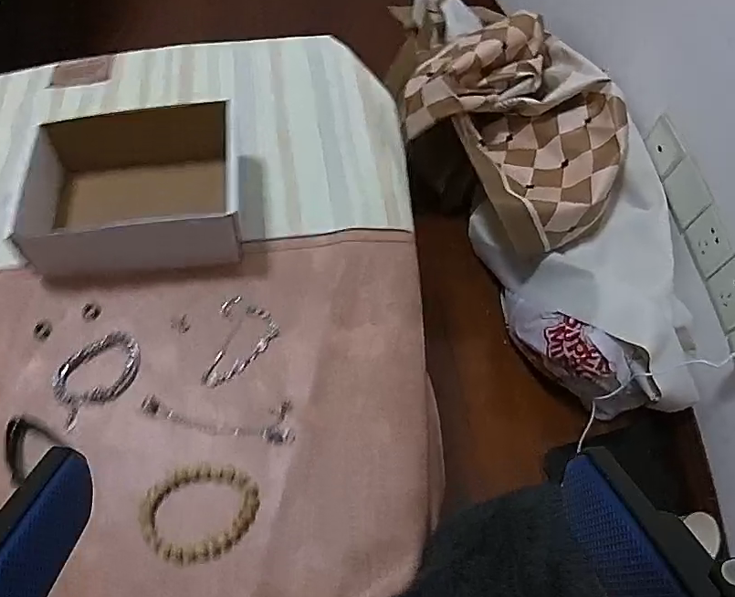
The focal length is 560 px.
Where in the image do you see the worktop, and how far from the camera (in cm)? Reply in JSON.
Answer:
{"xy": [332, 329], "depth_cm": 43.4}

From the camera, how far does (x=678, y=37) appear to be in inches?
27.94

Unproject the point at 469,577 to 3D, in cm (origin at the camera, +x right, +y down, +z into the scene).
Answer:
(6.3, 16.6, 30.4)

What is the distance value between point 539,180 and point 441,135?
179 millimetres

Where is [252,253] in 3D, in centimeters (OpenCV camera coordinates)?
(-9.4, -3.7, 45.6)

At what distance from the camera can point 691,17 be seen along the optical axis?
2.193 ft

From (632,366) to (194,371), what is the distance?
59.9cm

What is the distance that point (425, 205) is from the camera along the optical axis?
1.04 m

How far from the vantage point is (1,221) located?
0.44 meters

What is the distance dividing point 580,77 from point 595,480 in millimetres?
849

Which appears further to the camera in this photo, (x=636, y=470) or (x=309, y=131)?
(x=636, y=470)

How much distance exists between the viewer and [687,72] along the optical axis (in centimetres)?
71.6

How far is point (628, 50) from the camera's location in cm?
84.2

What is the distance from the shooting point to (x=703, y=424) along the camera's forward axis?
0.80m

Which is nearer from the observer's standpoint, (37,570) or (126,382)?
(37,570)

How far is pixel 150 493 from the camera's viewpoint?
35.9 centimetres

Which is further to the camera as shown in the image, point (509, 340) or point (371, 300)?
point (509, 340)

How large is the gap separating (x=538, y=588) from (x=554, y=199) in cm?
61.1
